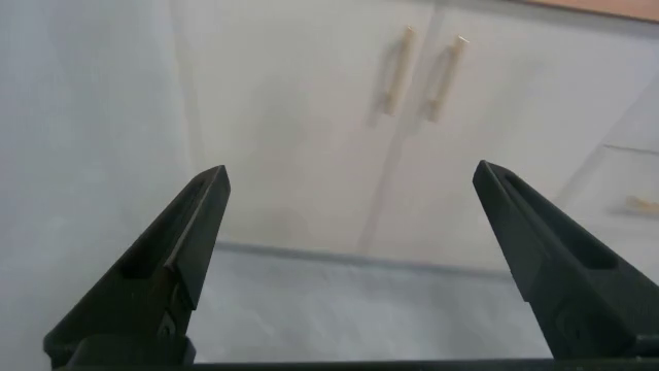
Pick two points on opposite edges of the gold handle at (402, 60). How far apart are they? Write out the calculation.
True size ≈ 14.1 cm
Edges: (388, 113), (412, 28)
Apparent size = √((412 - 388)² + (113 - 28)²) = 88 px
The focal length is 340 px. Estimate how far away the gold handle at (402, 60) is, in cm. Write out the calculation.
Distance = focal length · true size / apparent size = 340 · 14.1 / 88 = 54.5 cm
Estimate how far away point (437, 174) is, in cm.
70.6
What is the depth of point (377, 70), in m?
0.546
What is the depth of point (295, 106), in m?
0.587
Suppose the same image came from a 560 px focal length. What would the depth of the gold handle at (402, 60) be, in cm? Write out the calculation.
Distance = focal length · true size / apparent size = 560 · 14.1 / 88 = 89.7 cm
